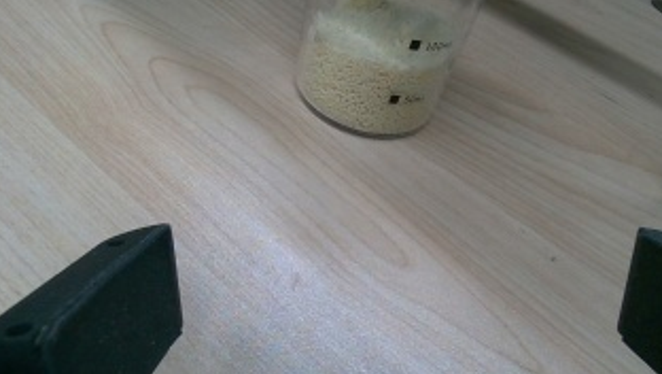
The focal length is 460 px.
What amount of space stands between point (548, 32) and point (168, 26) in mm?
218

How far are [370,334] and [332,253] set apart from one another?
2.7cm

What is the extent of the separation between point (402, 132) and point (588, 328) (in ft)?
0.30

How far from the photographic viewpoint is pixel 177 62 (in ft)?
0.60

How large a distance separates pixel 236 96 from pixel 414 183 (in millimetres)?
74

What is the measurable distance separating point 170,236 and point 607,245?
5.97 inches

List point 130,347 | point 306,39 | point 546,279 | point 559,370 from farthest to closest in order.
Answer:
1. point 306,39
2. point 546,279
3. point 559,370
4. point 130,347

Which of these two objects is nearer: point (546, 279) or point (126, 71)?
point (546, 279)

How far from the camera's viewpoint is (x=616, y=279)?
0.495 ft

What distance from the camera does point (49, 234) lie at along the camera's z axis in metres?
0.12

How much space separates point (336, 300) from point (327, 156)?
0.06 m

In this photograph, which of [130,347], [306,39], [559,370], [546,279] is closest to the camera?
[130,347]

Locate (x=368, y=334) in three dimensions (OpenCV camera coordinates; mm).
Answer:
(10, 39, 120)

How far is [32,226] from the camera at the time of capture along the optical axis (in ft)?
0.41

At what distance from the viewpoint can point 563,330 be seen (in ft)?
0.43

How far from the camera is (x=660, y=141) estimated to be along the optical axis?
21.9 centimetres

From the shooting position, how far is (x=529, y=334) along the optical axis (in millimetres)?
130

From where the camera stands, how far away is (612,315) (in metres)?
0.14

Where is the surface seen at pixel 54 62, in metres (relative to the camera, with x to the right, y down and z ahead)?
(-0.098, -0.044, 0.170)

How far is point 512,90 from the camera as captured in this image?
22.3 cm

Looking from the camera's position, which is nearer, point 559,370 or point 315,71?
point 559,370

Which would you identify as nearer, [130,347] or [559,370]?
[130,347]

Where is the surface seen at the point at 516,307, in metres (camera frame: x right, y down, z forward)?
(0.057, 0.036, 0.135)
